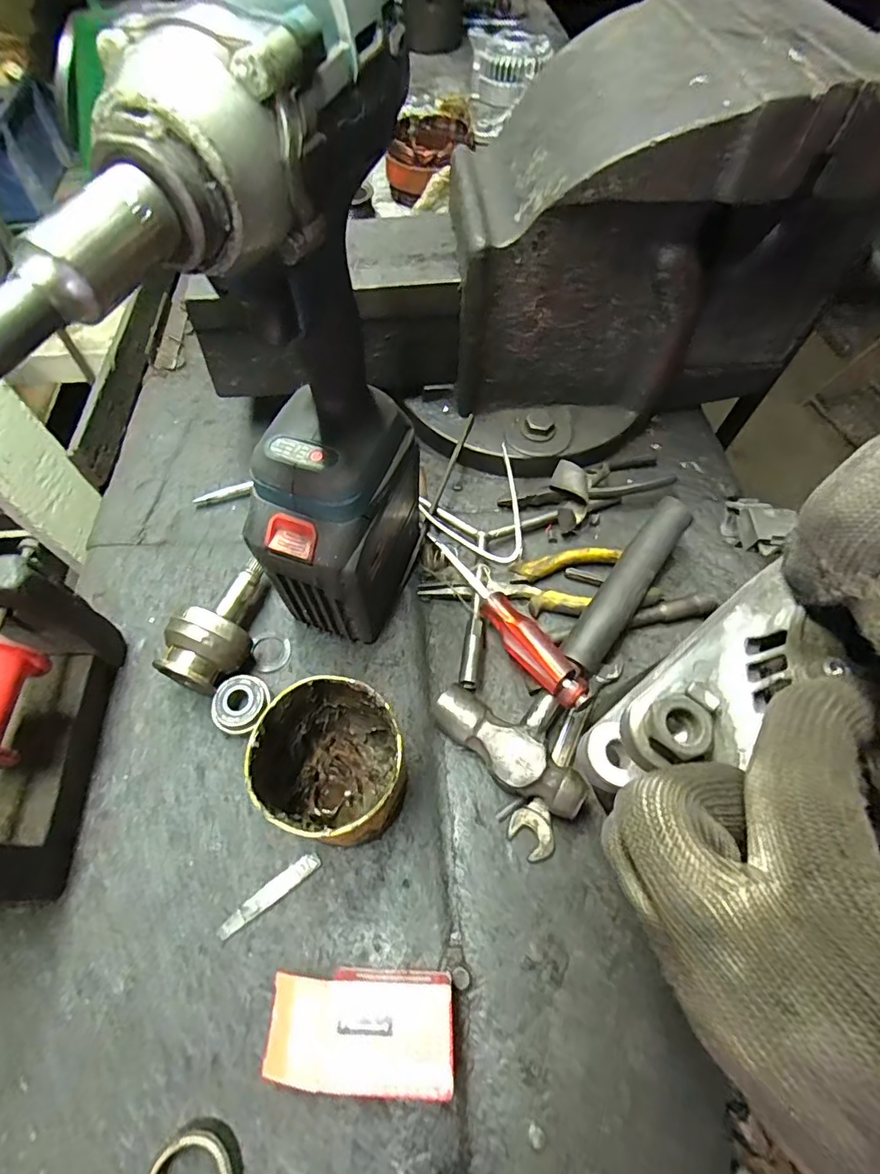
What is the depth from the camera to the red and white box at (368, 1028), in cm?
26.0
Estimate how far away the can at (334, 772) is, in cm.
29.2
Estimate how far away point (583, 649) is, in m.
0.334
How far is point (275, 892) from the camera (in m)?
0.305
